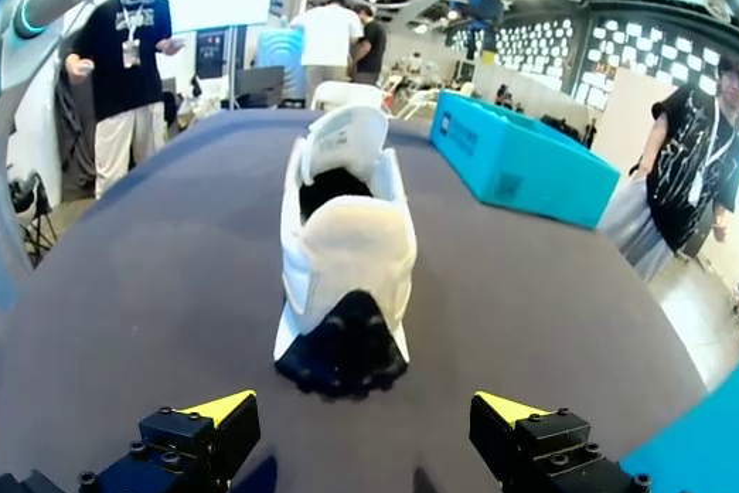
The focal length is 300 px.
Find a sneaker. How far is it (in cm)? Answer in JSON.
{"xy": [340, 244], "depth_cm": 13.3}
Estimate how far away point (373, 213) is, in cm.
12.9
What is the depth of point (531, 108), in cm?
445.4
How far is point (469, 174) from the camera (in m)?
0.479
